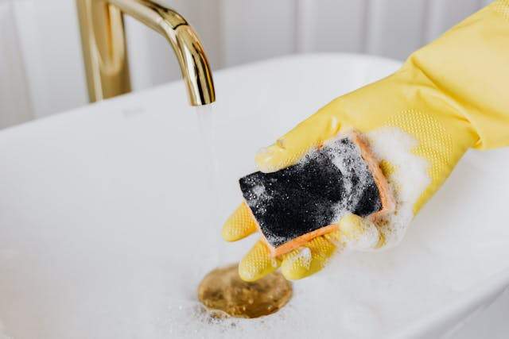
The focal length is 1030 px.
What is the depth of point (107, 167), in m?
0.846
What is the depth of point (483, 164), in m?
0.824
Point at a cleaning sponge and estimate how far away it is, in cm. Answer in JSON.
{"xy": [316, 193], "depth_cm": 71.5}
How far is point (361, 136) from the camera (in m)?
0.757
